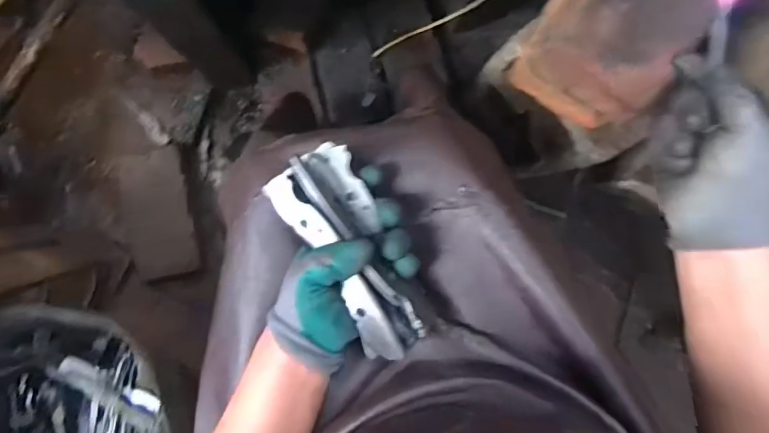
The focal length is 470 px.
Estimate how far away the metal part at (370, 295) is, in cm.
38.9
